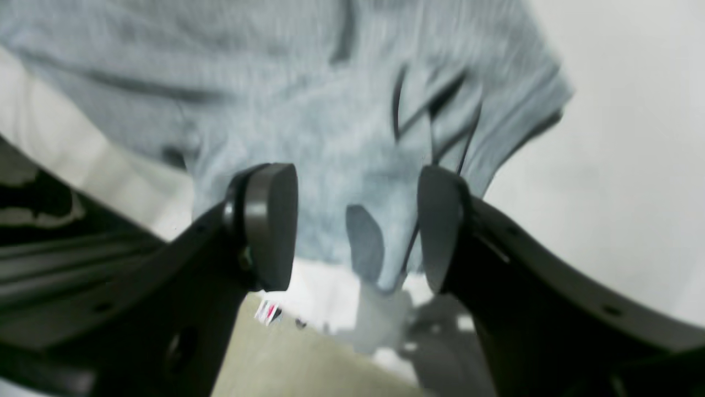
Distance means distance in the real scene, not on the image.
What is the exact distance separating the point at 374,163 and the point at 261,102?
0.335 ft

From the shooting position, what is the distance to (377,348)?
235 mm

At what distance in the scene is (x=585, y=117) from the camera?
7.95 inches

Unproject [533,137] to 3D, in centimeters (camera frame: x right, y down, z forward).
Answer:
(12.5, -4.3, 20.9)

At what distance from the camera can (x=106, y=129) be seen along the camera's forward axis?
0.25 m

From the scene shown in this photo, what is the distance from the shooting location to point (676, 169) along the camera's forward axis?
0.19 meters

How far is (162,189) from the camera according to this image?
0.26m

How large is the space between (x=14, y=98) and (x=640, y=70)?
0.53 m

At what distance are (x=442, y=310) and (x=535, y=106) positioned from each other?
0.16 meters

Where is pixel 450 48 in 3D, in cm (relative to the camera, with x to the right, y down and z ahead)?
(6.7, -10.4, 20.8)

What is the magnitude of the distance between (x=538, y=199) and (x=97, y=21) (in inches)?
14.46

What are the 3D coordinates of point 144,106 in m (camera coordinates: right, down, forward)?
(-0.172, -0.076, 0.247)

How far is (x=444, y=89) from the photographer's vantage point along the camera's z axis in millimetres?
206

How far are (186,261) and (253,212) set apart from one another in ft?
0.07

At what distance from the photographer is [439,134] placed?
206mm

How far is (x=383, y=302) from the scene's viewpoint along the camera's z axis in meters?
0.23

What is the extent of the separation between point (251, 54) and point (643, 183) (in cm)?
29.1

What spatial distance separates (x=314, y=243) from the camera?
0.761 ft
